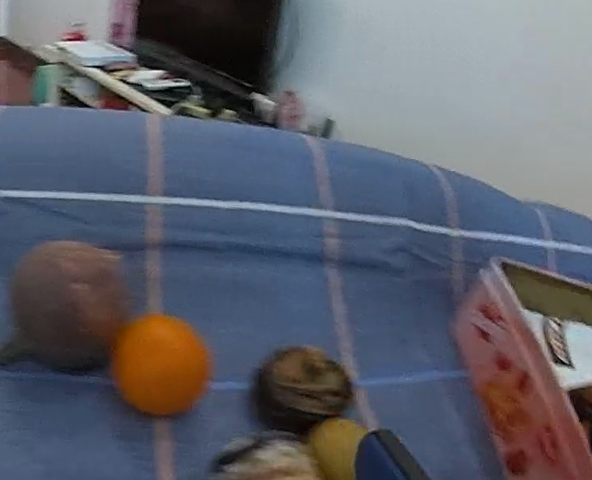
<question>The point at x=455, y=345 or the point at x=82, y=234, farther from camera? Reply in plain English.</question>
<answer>Looks like the point at x=455, y=345.</answer>
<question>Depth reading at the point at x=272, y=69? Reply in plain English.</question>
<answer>The camera is 1640 millimeters from the point at x=272, y=69.</answer>
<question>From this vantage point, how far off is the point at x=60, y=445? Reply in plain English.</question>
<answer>Approximately 147 millimeters.</answer>
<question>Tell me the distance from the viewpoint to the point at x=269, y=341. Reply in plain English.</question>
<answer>222 millimeters from the camera.</answer>
